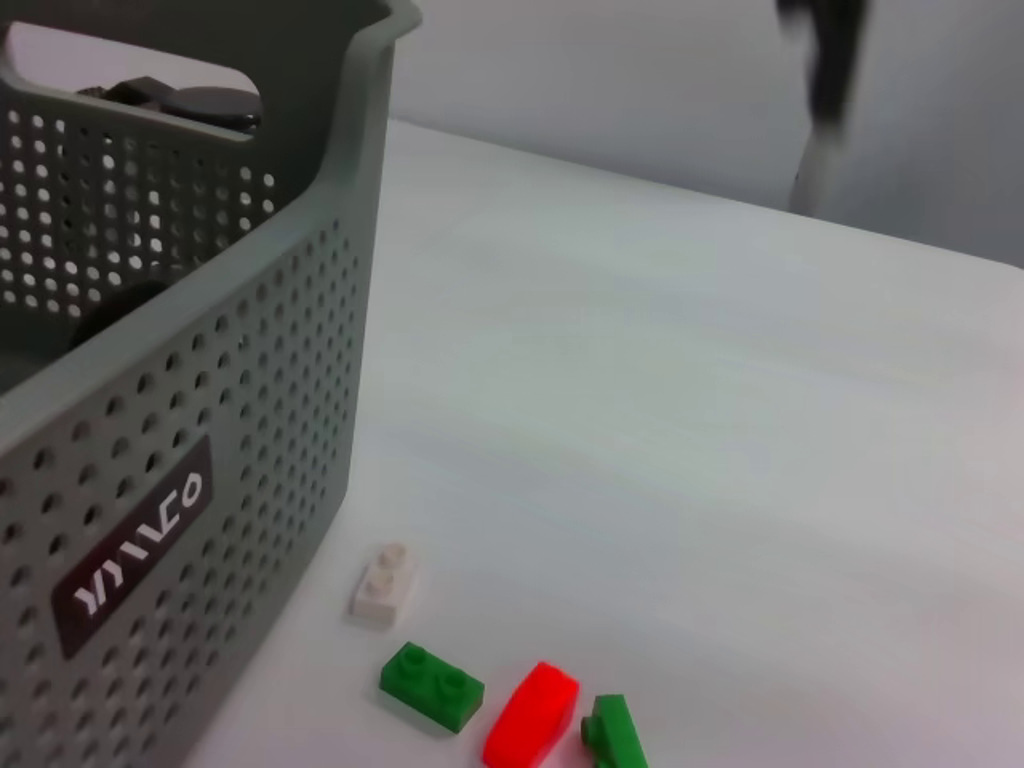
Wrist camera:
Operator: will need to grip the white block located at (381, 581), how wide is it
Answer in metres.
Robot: 0.017m
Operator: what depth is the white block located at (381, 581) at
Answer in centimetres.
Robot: 35.0cm
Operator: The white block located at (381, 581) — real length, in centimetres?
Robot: 3.2cm
